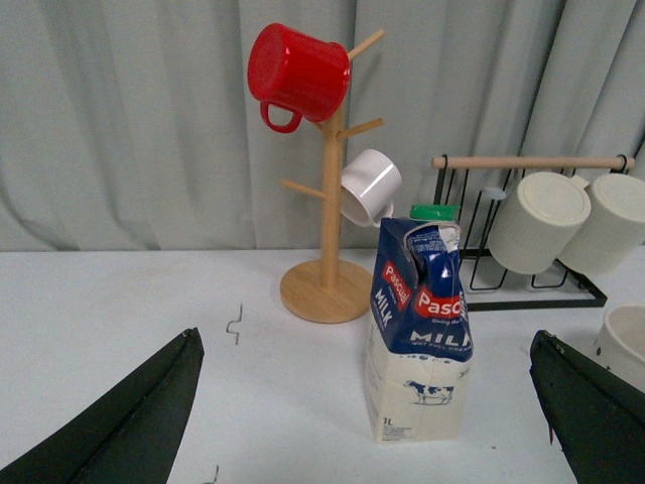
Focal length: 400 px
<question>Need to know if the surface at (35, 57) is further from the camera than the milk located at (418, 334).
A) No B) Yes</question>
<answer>B)</answer>
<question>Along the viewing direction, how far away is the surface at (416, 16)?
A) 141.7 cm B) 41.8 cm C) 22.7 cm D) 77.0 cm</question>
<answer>B)</answer>
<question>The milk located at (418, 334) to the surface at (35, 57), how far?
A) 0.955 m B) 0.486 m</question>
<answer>B)</answer>
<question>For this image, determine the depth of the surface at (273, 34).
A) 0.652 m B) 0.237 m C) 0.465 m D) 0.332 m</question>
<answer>D)</answer>
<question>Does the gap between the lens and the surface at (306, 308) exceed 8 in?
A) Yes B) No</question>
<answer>A)</answer>
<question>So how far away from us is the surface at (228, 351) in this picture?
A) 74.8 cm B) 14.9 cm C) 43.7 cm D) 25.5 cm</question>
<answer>C)</answer>
